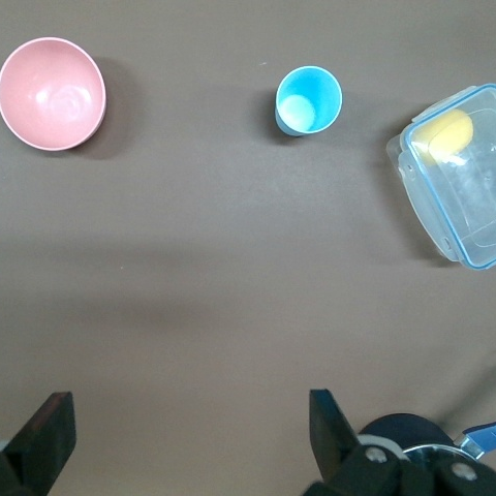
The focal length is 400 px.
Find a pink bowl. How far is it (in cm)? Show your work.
Location: (50, 87)
Edge pixels: (13, 132), (89, 56)
Size in the image = sqrt((89 - 13)^2 + (132 - 56)^2) = 107 px
Physical size: about 13.4 cm
Distance from the camera = focal length * physical size / size in the image = 400 * 13.4 / 107 = 50.1 cm
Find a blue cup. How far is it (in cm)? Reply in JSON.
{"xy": [310, 97], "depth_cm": 52.1}
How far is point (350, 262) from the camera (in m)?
0.56
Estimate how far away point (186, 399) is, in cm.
58.5
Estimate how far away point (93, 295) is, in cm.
56.8
